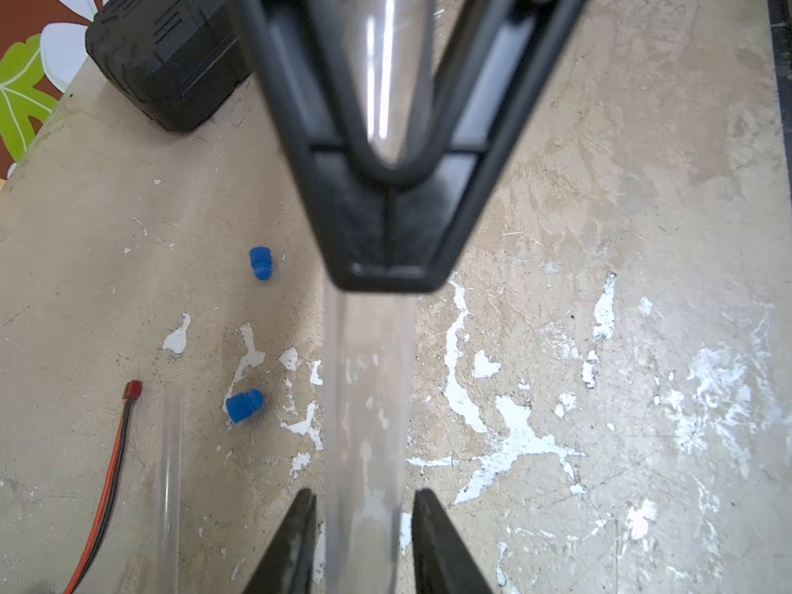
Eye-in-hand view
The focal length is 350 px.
How far am I from the blue stopper seen at (245, 405), measured at the fingertips in millimetres? Leave out the unit.
154
What's the left-right separation from the fingertips to the black case seen at (164, 46) in millimetres?
left 170
The tube seen at (167, 475) — how far ahead of the fingertips along the approach axis in millimetres? Leave out the unit.
102
